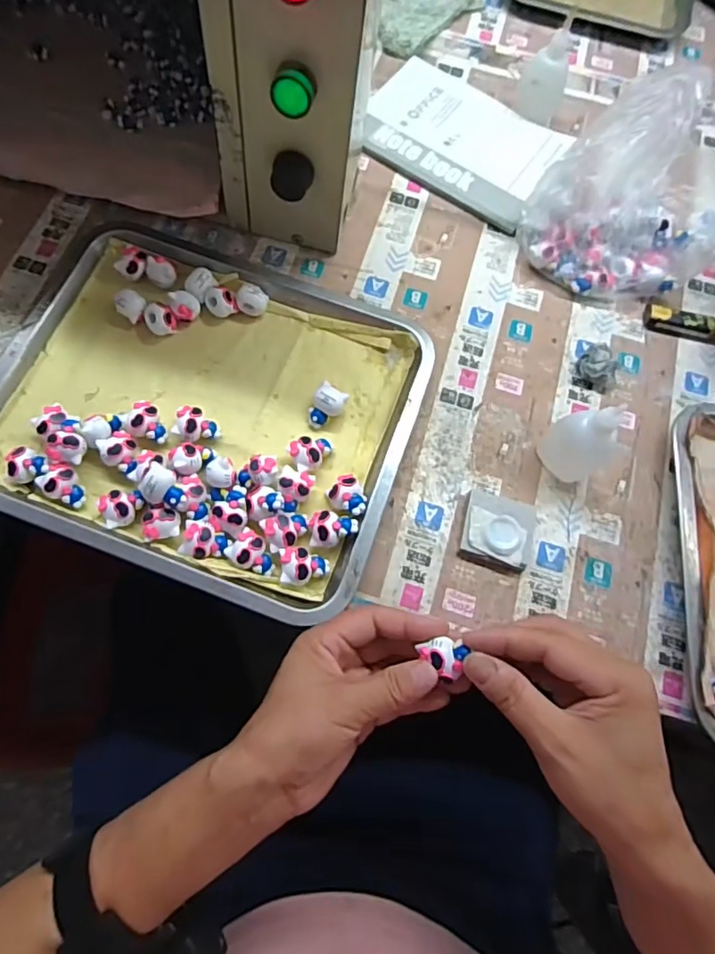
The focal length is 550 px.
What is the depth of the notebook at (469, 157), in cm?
54.3
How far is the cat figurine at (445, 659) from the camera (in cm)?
30.9
